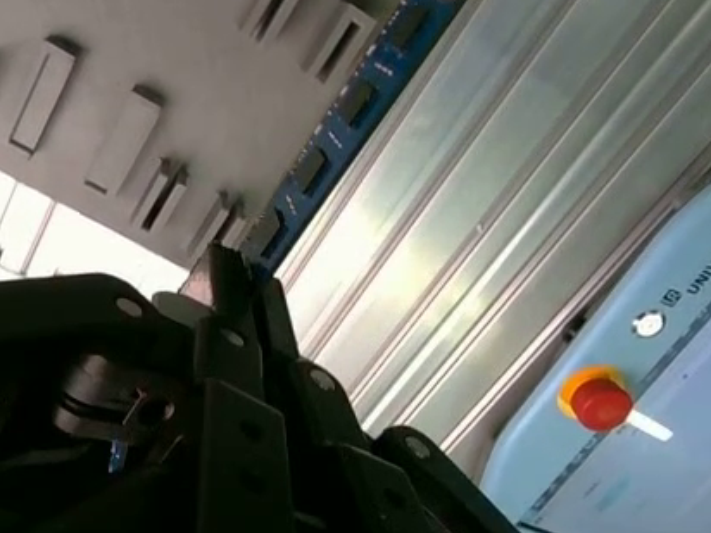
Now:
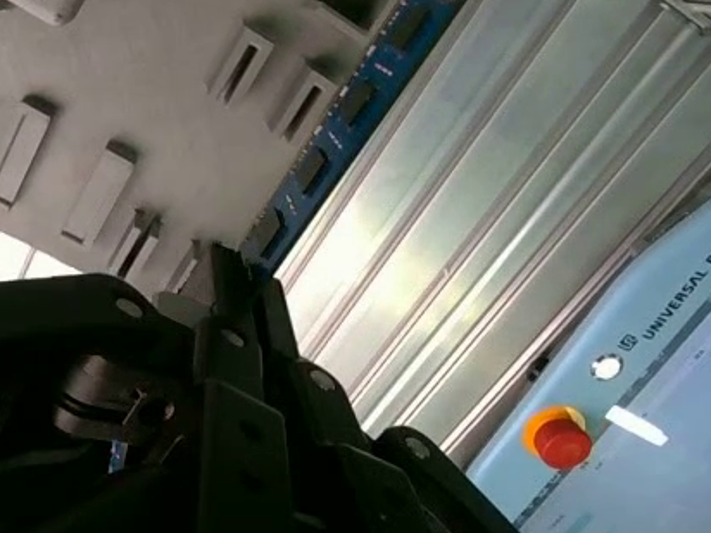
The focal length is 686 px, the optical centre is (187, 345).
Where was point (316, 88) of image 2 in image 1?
[353, 25]
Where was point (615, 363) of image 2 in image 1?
[657, 319]
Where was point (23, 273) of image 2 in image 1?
[42, 228]
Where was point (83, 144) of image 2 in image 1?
[109, 88]
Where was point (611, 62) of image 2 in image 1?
[660, 0]
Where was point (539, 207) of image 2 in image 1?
[579, 158]
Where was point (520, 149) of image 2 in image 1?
[561, 95]
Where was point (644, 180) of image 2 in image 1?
[689, 128]
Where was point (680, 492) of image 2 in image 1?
out of view
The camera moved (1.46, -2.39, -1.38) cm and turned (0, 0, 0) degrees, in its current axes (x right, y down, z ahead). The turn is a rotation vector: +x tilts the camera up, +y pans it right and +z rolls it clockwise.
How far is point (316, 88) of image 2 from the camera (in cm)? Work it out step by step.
Same point in image 1: (353, 25)
Lens distortion: small
With the camera's turn undone = (353, 25) rotated by (0, 0, 0) degrees = (353, 25)
Parallax in y = 25 - 88 = -63 px
Pixels from centre = 25 - 345 = -320 px
Depth = (focal length · move down - pixels from centre · move ahead) / parallax = (686 · (-2.39) - (-320) · (-1.38)) / (-63) = (-1639.54 - 441.6) / (-63) = -2081.14 / (-63) = 33.0 cm
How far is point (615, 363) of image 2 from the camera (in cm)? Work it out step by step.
Same point in image 1: (657, 319)
Lens distortion: small
With the camera's turn undone = (657, 319) rotated by (0, 0, 0) degrees = (657, 319)
Parallax in y = 319 - 363 = -44 px
Pixels from centre = 319 - 345 = -26 px
Depth = (focal length · move down - pixels from centre · move ahead) / parallax = (686 · (-2.39) - (-26) · (-1.38)) / (-44) = (-1639.54 - 35.88) / (-44) = -1675.42 / (-44) = 38.1 cm
